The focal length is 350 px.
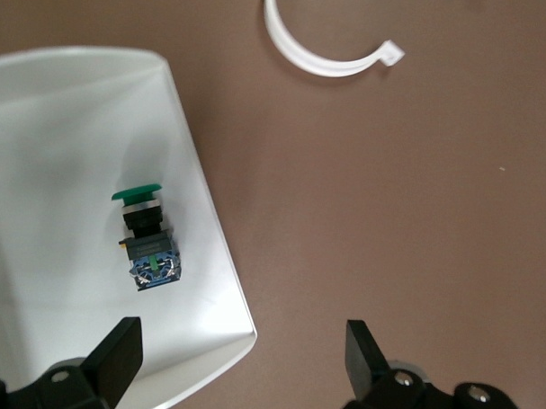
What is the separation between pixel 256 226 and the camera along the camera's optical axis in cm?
38.5

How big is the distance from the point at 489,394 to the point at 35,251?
1.033 ft

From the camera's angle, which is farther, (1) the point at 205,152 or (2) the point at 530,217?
(2) the point at 530,217

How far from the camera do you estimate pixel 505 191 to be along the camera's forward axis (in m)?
0.443

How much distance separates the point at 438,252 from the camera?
0.422 metres

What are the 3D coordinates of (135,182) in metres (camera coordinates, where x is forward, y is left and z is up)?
(0.296, 0.118, 0.019)

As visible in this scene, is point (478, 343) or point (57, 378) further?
point (478, 343)

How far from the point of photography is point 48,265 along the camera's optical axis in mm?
282

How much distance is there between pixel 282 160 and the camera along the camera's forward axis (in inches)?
15.46

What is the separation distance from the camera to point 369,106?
1.361ft

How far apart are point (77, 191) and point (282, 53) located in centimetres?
26.3

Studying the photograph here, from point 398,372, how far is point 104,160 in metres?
0.275

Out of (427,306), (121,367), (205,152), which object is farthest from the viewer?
(427,306)

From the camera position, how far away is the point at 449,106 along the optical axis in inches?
17.11

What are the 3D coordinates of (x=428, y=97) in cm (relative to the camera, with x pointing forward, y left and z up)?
(43.0, -19.3, 13.3)

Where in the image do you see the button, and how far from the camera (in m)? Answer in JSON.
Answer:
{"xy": [145, 236], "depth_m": 0.276}

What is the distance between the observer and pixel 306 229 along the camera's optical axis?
0.394 metres

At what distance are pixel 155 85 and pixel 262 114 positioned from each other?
0.420ft
